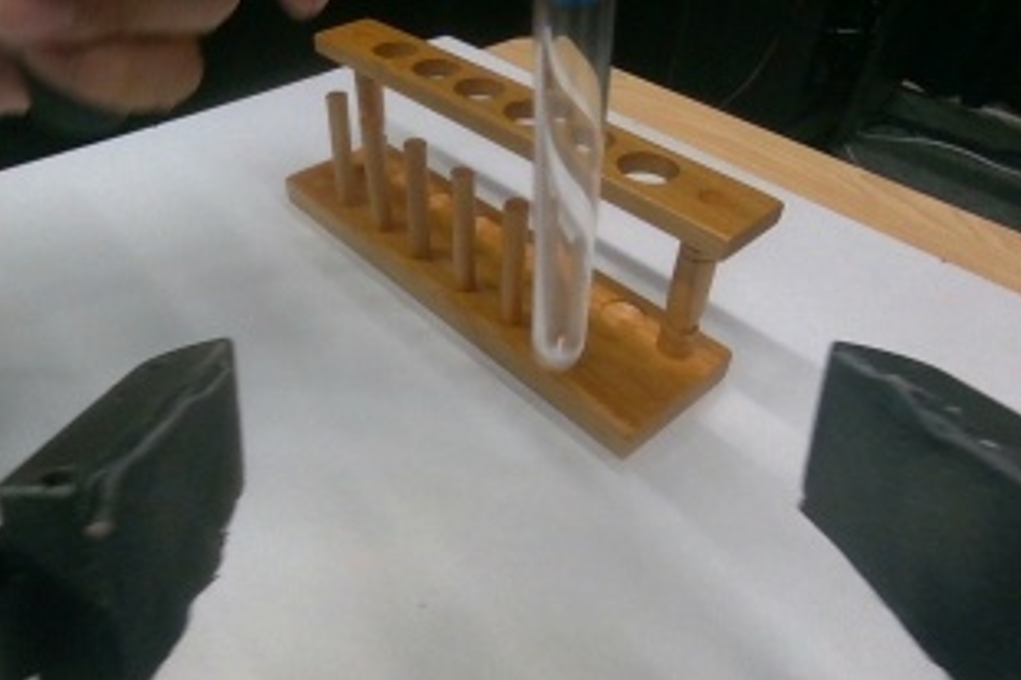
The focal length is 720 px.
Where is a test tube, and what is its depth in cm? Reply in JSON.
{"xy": [563, 179], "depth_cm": 14.4}
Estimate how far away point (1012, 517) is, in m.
0.065
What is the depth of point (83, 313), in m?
0.333
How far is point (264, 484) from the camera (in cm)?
26.3
